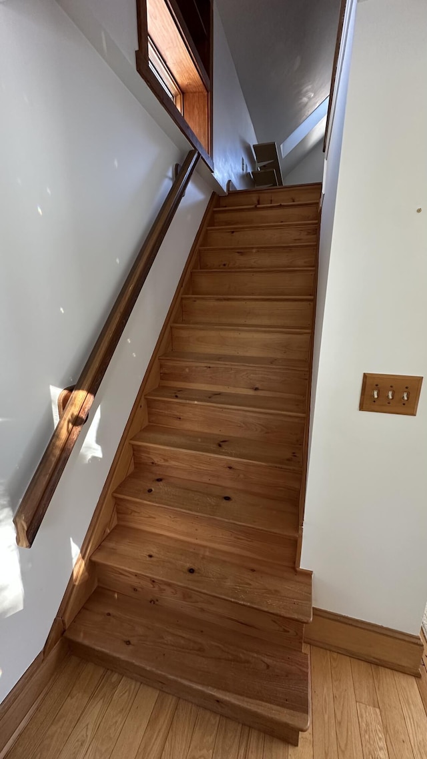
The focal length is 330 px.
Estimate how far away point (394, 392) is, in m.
0.95
